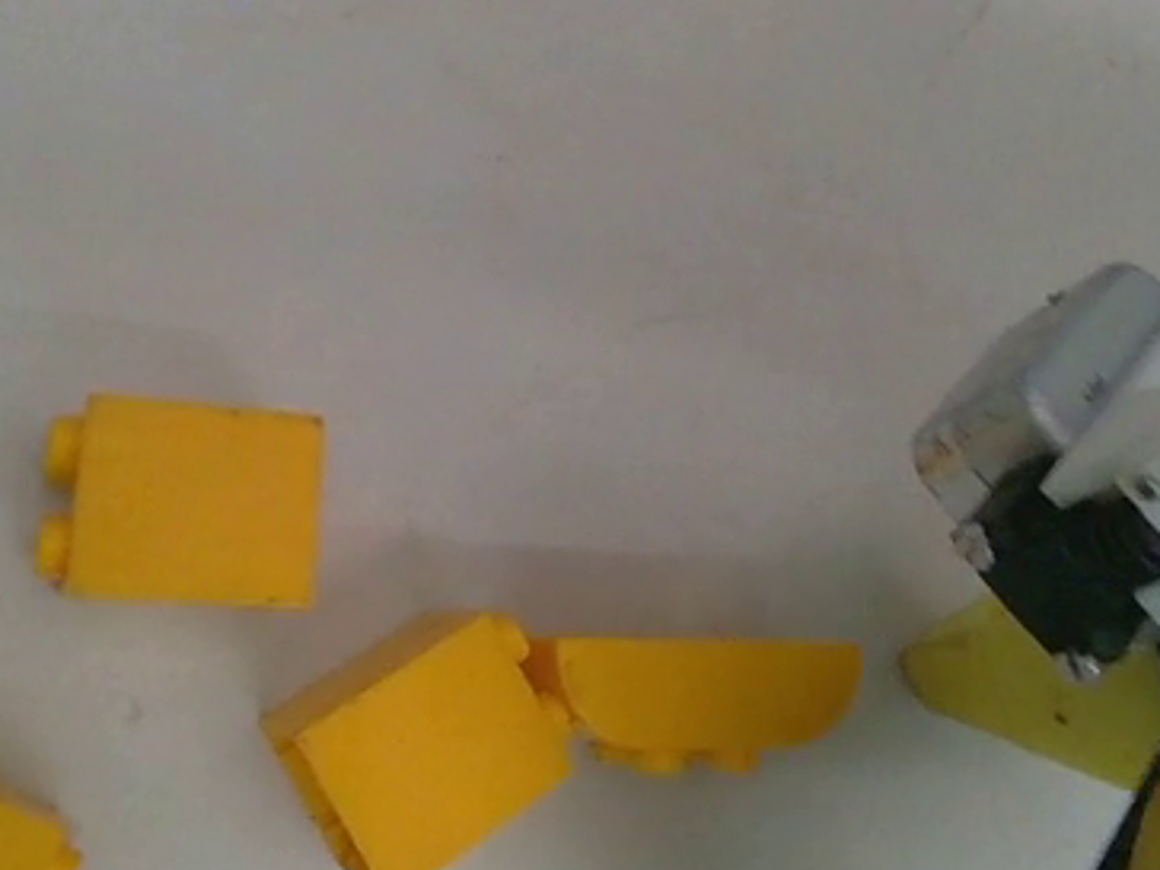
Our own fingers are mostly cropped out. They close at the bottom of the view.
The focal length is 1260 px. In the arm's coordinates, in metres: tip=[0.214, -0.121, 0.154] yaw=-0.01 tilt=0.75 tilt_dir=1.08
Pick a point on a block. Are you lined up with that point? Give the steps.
Block: pixel (661, 702)
Going straight down, the gripper lands at: (190, 732)
Offset right in the image ≈ 0.076 m
Offset up in the image ≈ 0.005 m
Image right, in the arm's axes = (cos(yaw), sin(yaw)) = (cos(-0.01), sin(-0.01)) = (1.000, -0.010)
Image up, in the arm's axes = (-sin(yaw), cos(yaw)) = (0.010, 1.000)
Move = offset right × image right + offset up × image up = 0.076 × (1.000, -0.010) + 0.005 × (0.010, 1.000) = (0.076, 0.004) m
Target = tip + move = (0.214, -0.121) + (0.076, 0.004) = (0.290, -0.117) m
Length of the move = √(0.076² + 0.004²) = 0.076 m
Lined up (within 0.02 m)? 0.076 ≥ 0.02, so no
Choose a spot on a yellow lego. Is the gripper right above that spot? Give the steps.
Yellow lego: pixel (195, 495)
Going straight down, the gripper lands at: (190, 732)
Offset right in the image ≈ -0.005 m
Offset up in the image ≈ 0.039 m
Image right, in the arm's axes = (cos(yaw), sin(yaw)) = (cos(-0.01), sin(-0.01)) = (1.000, -0.010)
Image up, in the arm's axes = (-sin(yaw), cos(yaw)) = (0.010, 1.000)
Move = offset right × image right + offset up × image up = -0.005 × (1.000, -0.010) + 0.039 × (0.010, 1.000) = (-0.005, 0.039) m
Target = tip + move = (0.214, -0.121) + (-0.005, 0.039) = (0.209, -0.082) m
Length of the move = √((-0.005)² + 0.039²) = 0.039 m
Lined up (within 0.02 m)? 0.039 ≥ 0.02, so no
